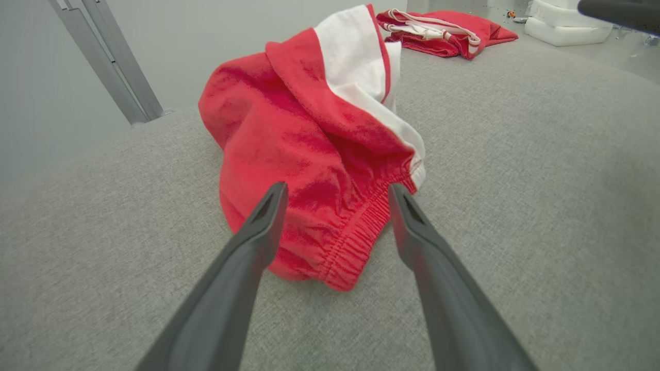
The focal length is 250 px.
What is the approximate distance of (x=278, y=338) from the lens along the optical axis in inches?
4.76

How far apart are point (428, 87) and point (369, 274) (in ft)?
0.782

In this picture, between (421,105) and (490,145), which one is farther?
(421,105)

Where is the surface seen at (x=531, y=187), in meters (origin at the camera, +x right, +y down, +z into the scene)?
(0.151, 0.008, 0.186)

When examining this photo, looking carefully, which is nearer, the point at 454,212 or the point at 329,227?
the point at 329,227

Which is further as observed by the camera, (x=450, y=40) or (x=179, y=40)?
(x=179, y=40)

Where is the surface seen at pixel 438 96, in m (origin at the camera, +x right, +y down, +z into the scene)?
(0.120, -0.090, 0.279)

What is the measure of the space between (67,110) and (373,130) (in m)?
0.627

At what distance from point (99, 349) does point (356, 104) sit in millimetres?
180

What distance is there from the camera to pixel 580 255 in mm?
150

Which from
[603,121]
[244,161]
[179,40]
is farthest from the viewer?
[179,40]

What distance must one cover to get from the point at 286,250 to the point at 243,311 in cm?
5.9

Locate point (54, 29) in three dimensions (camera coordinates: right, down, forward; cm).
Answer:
(-47.0, -25.2, 39.5)

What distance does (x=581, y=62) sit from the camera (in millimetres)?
353

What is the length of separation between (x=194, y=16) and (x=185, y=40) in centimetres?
5.4

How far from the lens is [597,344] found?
12.0 cm

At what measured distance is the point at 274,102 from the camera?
14.9 centimetres

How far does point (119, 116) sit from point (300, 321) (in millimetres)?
621

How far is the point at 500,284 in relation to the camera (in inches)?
5.46

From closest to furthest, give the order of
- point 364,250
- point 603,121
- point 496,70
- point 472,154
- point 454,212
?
point 364,250 < point 454,212 < point 472,154 < point 603,121 < point 496,70

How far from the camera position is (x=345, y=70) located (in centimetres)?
14.3

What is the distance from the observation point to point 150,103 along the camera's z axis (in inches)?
21.69

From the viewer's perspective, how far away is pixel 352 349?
4.64 inches
